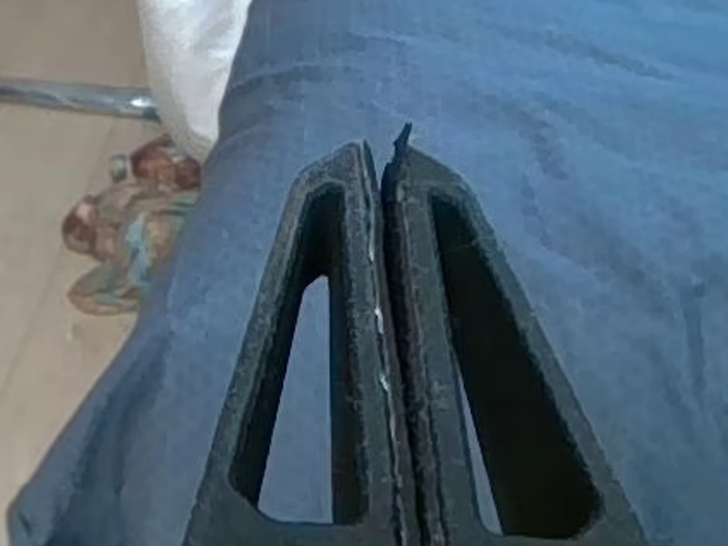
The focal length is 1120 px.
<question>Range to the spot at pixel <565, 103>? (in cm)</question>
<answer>46.2 centimeters</answer>
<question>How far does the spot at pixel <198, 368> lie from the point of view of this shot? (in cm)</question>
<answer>39.3 centimeters</answer>
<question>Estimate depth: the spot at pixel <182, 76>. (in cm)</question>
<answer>105.8 centimeters</answer>
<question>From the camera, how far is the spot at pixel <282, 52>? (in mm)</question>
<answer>514 millimeters</answer>
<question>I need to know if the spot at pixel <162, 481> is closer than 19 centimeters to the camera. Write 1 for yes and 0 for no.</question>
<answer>0</answer>
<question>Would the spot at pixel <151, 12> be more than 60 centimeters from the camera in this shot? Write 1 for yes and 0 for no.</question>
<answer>1</answer>
